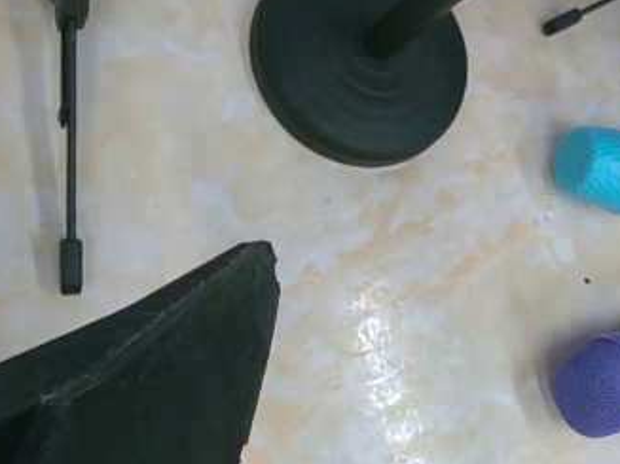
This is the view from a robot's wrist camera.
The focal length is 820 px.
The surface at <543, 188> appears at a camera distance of 0.431 m.
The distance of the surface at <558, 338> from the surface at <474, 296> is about 0.055 m.
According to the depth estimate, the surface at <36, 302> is 0.348 m from the camera.
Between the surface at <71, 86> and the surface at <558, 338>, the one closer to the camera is the surface at <71, 86>.
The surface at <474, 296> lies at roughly 0.408 m from the camera.
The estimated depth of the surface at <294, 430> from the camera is 0.371 m.
